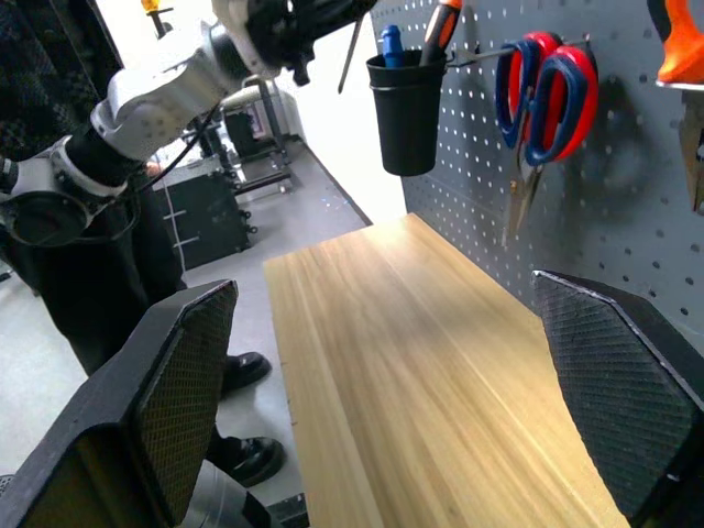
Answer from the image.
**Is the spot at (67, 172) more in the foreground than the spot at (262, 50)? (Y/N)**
N

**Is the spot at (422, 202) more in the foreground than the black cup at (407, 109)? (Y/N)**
N

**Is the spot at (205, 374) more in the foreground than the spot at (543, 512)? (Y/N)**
Y

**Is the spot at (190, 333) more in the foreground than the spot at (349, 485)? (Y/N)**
Y

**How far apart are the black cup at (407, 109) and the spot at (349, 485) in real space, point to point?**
around 34.4 centimetres

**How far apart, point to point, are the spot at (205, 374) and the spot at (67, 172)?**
around 38.2 centimetres

